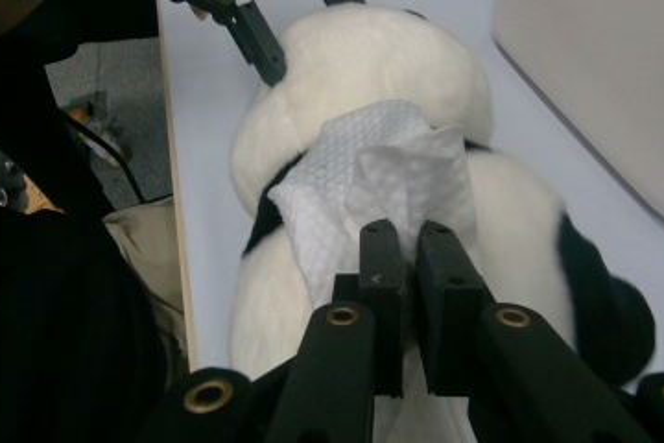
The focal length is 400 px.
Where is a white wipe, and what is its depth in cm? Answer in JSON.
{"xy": [384, 167], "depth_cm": 11.1}
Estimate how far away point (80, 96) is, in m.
1.368
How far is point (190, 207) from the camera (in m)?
0.301
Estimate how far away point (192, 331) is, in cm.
25.7
